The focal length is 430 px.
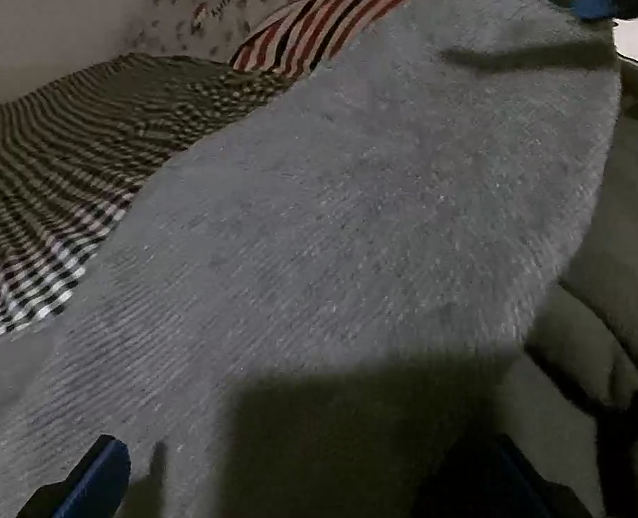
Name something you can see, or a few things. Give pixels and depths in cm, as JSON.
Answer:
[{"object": "checked bed cover", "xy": [32, 223], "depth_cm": 28.8}]

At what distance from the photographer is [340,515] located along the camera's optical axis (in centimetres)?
9.1

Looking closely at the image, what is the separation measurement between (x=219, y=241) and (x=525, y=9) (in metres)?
0.204

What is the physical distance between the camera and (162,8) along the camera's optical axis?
74.2cm

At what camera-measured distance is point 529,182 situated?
0.132 m

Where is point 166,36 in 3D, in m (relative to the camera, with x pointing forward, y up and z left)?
(0.705, 0.432, 0.279)

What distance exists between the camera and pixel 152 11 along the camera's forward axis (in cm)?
76.6

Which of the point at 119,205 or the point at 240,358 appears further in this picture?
the point at 119,205

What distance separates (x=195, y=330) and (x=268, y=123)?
4.53 inches

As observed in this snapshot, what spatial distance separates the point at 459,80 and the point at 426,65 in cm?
2.2

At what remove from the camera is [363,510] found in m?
0.091

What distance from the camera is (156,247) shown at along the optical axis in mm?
160

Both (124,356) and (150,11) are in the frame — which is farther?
(150,11)

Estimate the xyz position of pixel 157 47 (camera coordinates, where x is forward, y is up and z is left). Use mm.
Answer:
(718, 417, 299)

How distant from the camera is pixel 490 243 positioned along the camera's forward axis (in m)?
0.121

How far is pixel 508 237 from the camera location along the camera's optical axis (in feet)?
0.397

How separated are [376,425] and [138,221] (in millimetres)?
129
